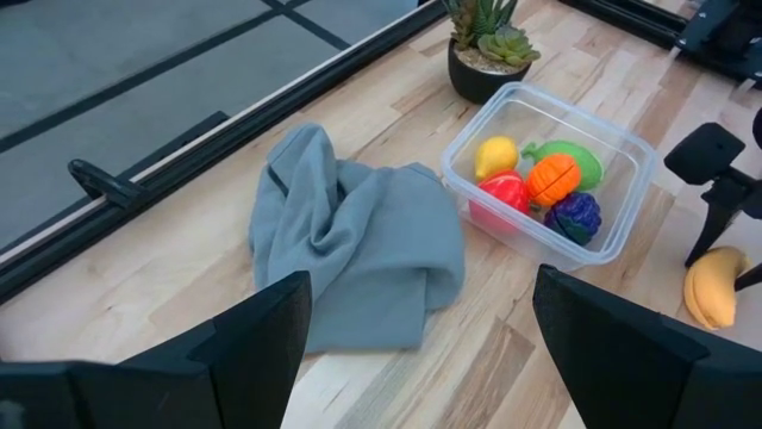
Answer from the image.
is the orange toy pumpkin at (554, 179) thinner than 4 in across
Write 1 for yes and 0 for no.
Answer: 1
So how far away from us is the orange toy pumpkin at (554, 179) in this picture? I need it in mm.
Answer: It's roughly 359 mm from the lens.
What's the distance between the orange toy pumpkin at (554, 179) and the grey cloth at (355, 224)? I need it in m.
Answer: approx 0.195 m
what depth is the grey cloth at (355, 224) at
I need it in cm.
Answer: 30.1 cm.
